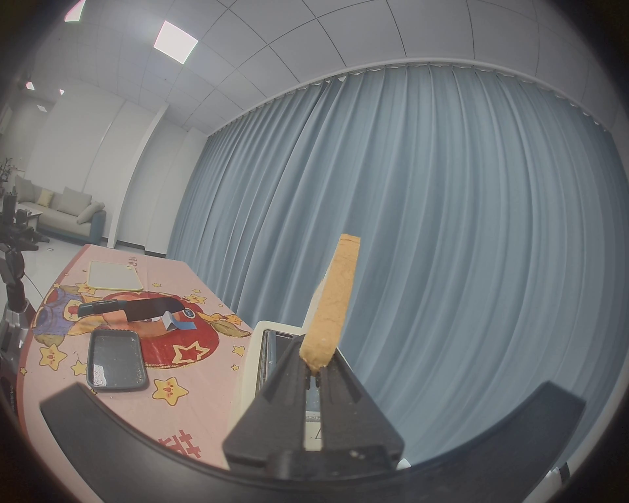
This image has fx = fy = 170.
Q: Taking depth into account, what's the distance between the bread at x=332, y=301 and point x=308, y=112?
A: about 69.1 in
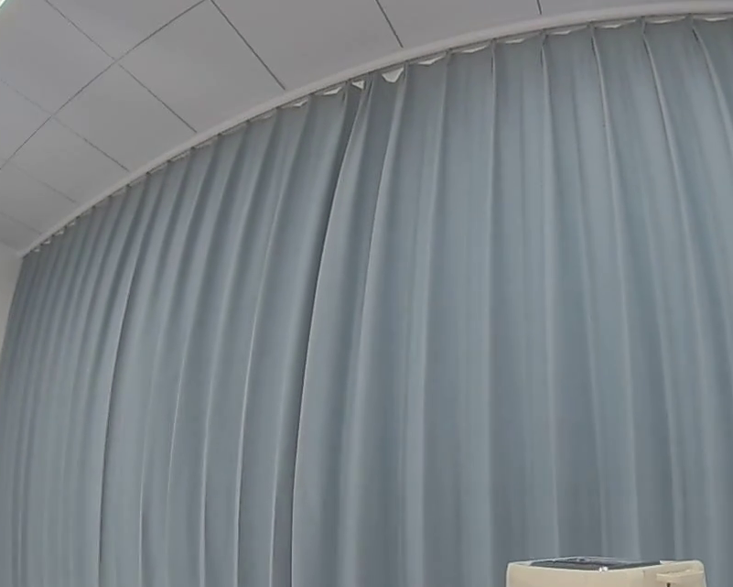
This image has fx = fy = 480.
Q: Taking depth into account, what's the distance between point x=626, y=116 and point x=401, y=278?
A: about 36.9 in
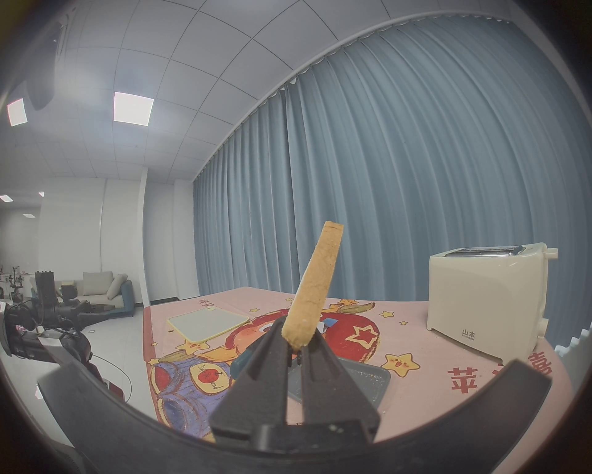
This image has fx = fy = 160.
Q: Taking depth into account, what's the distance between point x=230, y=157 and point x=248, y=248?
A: about 55.2 in
